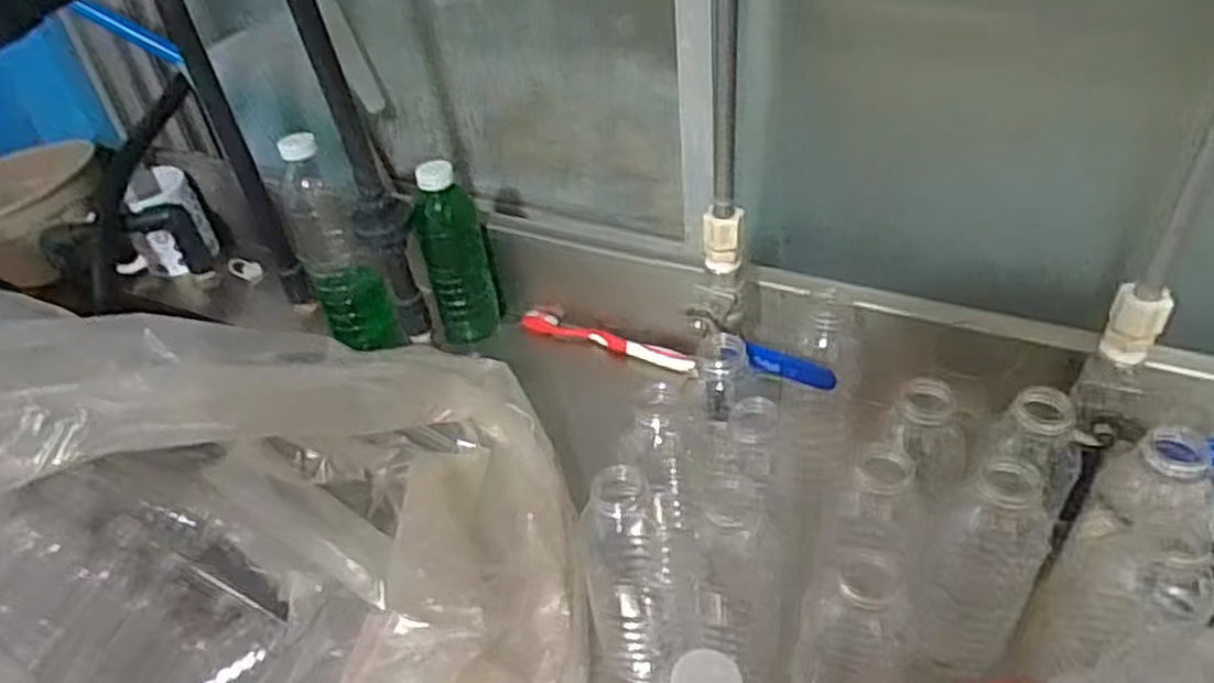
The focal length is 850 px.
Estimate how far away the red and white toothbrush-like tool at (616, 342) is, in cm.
78.8
